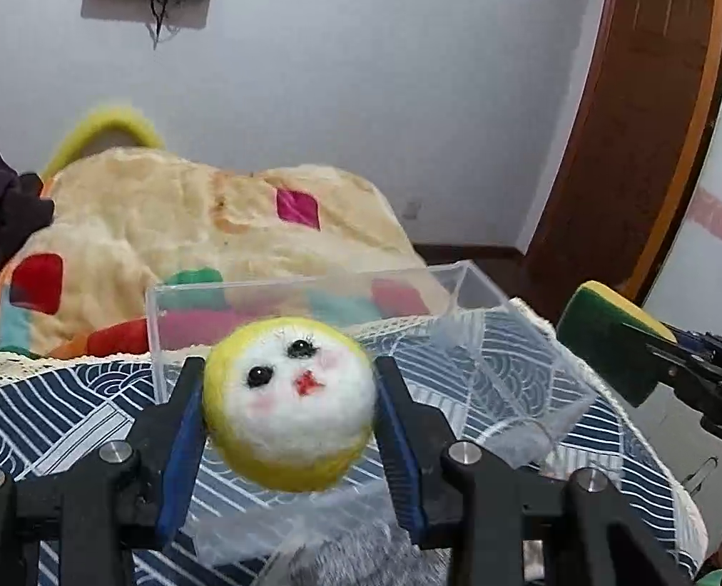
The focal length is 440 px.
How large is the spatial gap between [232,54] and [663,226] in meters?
1.526

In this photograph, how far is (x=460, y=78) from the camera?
172.3 cm

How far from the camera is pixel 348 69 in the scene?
1484mm

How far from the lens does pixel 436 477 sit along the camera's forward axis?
78 mm

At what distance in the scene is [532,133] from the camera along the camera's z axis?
210.2 cm

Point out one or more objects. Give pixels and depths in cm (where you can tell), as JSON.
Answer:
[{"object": "blue patterned bedspread", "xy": [21, 425], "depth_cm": 21.5}, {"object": "wooden door", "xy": [642, 105], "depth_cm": 168.6}, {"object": "clear plastic bin", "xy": [292, 293]}]

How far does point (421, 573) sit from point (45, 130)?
5.086 ft

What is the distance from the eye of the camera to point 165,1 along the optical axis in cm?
105.4

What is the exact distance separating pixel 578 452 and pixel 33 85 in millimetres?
1594

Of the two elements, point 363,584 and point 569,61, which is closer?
point 363,584

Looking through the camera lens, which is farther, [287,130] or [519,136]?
[519,136]

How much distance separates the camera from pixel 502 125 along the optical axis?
197.6 centimetres

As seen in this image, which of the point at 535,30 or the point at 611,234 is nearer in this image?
the point at 535,30

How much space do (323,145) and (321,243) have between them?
102.4 cm

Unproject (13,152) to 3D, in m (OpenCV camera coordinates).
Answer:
(-1.152, -0.460, 1.071)

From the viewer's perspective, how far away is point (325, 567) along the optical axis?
17.6 cm

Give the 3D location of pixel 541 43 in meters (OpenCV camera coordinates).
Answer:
(0.950, -1.197, 1.800)

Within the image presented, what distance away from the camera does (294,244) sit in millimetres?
690
